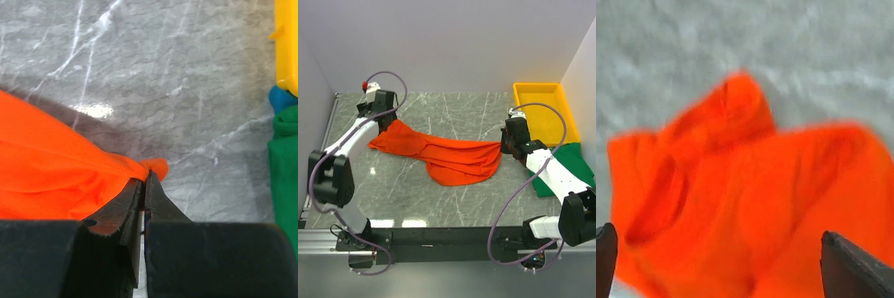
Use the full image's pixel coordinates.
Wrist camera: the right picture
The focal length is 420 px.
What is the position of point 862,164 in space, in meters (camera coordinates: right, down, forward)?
(0.077, 0.011, 0.278)

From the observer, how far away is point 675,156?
284mm

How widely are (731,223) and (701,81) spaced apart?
0.111 metres

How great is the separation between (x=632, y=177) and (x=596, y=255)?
166mm

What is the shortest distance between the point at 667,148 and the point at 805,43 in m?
0.127

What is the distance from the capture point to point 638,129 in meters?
0.311

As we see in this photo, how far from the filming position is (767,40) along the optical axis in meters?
0.320

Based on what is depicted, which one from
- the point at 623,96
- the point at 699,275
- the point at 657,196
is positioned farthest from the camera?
the point at 623,96

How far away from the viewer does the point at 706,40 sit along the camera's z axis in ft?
1.056

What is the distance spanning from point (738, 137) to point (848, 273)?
18.4cm

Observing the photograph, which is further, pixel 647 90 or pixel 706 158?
pixel 647 90

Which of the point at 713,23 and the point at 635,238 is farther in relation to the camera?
the point at 713,23

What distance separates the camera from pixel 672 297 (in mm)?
257

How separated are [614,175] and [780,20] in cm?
16.6

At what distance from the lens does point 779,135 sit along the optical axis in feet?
0.969

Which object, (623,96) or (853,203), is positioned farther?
(623,96)

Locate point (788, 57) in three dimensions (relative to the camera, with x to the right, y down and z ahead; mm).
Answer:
(32, -66, 317)

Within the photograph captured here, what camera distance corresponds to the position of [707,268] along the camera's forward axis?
25.9 centimetres

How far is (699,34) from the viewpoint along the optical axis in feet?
1.060

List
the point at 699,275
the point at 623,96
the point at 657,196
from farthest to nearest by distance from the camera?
the point at 623,96, the point at 657,196, the point at 699,275

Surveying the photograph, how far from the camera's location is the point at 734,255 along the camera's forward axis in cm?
26.3

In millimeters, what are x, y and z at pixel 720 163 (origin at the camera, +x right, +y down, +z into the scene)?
(-17, 10, 283)

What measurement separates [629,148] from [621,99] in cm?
4.3
